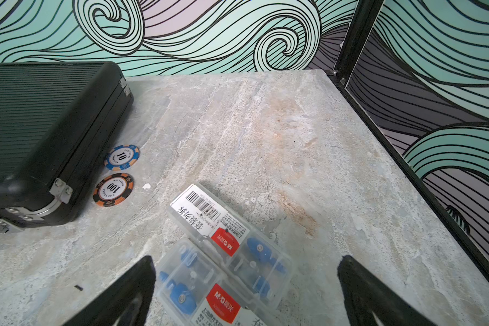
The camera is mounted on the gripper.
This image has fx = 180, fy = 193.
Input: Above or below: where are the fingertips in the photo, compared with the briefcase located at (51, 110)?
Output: Below
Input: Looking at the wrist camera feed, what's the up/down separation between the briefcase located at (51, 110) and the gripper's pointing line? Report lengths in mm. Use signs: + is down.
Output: -45
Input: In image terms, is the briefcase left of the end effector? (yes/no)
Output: Yes
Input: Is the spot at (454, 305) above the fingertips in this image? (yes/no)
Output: No
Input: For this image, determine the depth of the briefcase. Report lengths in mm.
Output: 202
